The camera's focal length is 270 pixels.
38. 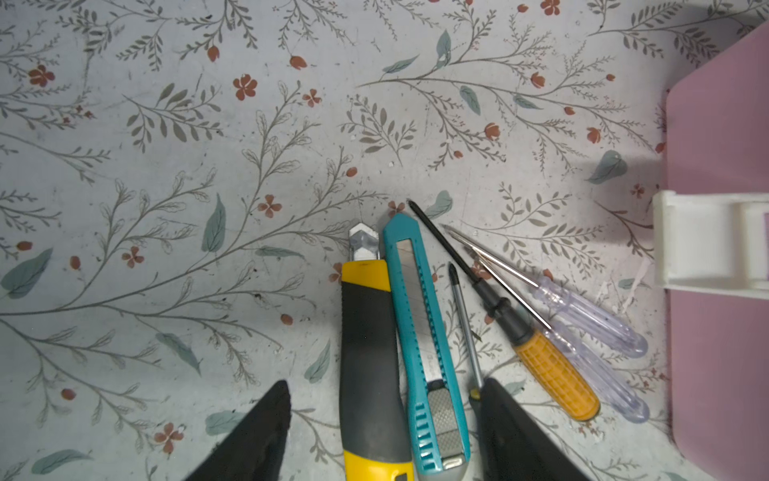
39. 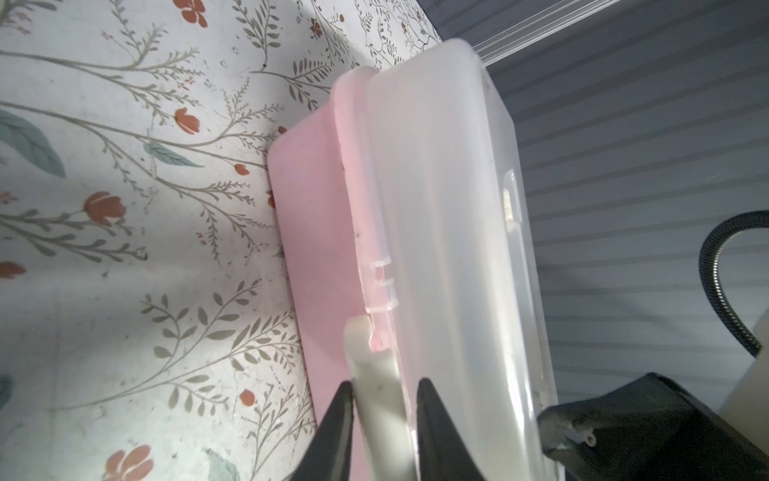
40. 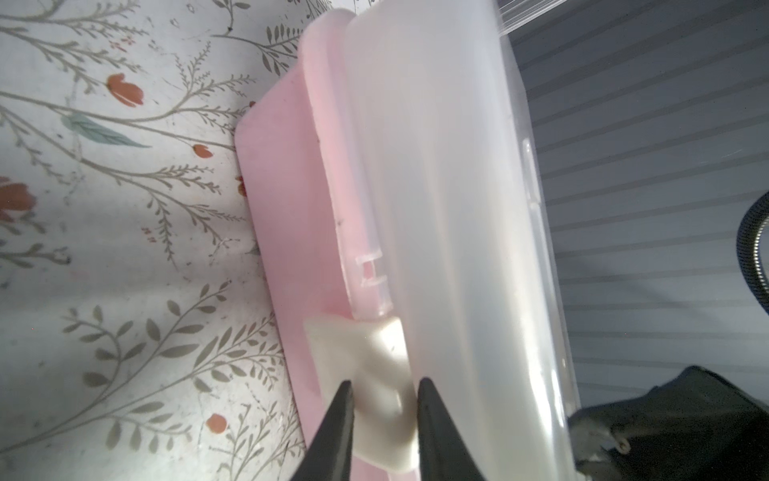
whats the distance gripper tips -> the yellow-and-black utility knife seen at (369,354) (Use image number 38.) 67 millimetres
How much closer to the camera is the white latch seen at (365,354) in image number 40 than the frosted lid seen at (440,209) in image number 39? 21 millimetres
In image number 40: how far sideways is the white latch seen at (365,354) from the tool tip left: 6 millimetres
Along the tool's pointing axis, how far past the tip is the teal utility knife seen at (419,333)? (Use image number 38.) 67 millimetres
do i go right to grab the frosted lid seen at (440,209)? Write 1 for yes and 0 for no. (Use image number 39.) 1
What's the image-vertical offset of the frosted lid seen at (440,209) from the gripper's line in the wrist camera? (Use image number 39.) up: 48 millimetres
